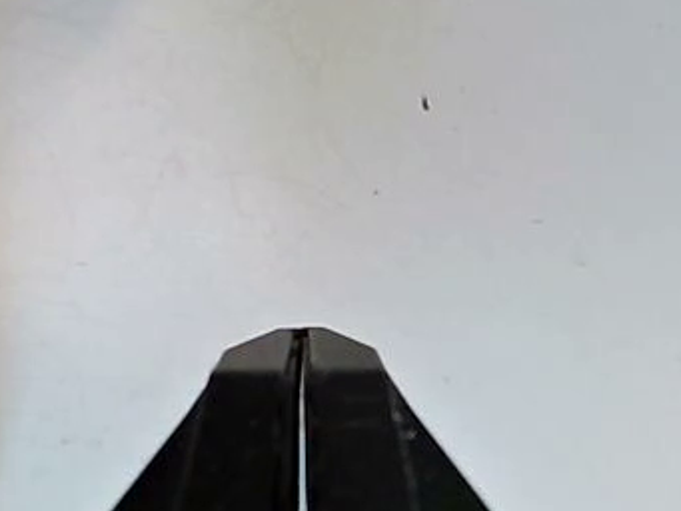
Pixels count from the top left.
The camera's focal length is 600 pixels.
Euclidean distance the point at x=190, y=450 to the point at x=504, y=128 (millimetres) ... 137
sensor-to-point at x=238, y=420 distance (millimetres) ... 67
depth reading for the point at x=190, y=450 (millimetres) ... 63
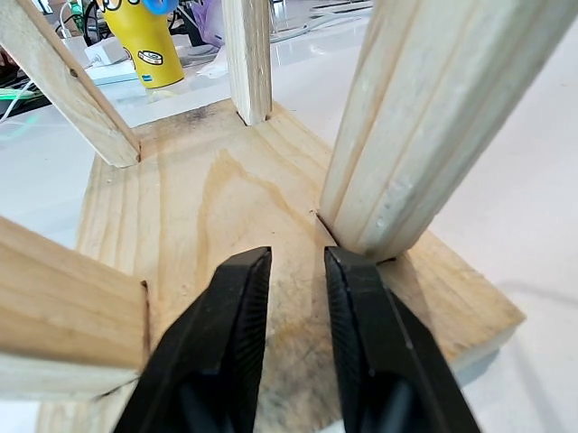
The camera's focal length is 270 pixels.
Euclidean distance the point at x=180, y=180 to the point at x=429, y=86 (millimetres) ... 145
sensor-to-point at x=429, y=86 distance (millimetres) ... 69
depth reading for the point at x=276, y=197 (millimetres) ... 146
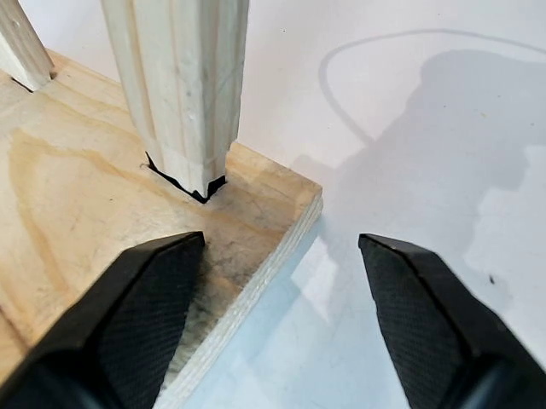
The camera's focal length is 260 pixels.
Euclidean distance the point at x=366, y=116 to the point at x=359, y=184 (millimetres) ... 56
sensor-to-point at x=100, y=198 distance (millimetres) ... 112
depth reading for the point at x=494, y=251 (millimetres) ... 125
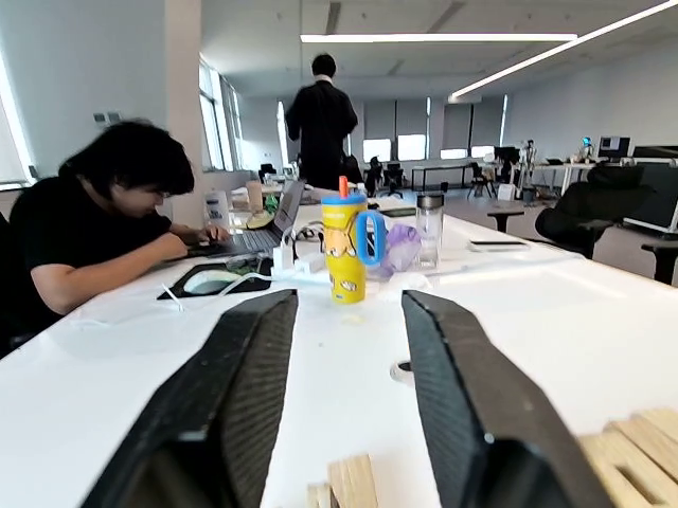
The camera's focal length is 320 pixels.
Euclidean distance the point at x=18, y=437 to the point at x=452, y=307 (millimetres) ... 486
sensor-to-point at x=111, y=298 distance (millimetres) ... 717
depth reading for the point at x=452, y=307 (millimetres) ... 78
